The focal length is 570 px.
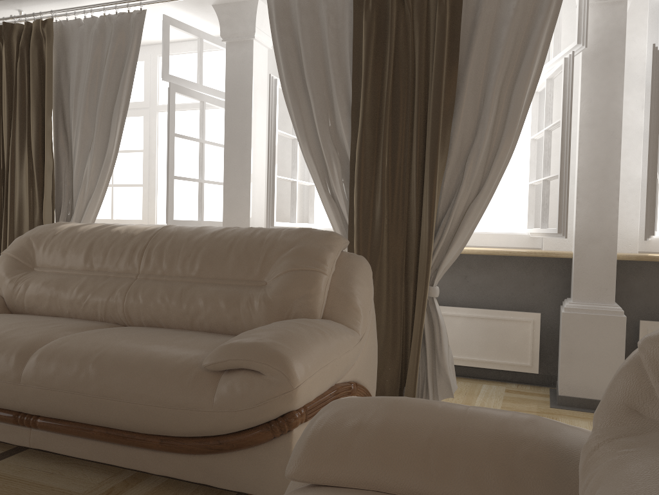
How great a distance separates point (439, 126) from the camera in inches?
108

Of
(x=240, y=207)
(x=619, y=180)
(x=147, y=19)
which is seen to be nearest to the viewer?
(x=619, y=180)

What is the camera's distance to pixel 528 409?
2.92 meters

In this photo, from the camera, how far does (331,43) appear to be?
3034mm

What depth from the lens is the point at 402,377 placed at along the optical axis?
2945 millimetres

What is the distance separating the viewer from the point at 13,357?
80.6 inches

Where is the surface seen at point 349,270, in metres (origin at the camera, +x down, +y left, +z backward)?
(0.10, -0.09, -2.42)

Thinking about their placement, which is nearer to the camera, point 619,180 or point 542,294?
point 619,180

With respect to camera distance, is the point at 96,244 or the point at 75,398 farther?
the point at 96,244

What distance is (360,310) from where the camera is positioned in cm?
232

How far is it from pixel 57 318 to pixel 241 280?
886mm

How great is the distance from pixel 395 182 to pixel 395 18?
820 mm

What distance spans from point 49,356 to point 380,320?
1510 millimetres

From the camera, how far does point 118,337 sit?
6.88ft

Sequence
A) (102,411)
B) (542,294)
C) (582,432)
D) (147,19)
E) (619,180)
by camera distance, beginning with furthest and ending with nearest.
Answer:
(147,19) > (542,294) > (619,180) > (102,411) > (582,432)

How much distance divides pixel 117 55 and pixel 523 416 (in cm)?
337

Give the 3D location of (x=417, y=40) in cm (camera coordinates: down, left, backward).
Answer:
(-102, -44, -282)

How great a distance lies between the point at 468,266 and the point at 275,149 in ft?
4.53

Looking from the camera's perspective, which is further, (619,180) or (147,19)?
(147,19)

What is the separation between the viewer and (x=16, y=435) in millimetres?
2087

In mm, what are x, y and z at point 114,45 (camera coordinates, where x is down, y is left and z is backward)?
(-1250, 1334, -3536)

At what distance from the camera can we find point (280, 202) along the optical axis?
3977 mm

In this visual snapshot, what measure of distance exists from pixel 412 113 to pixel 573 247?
3.69 feet
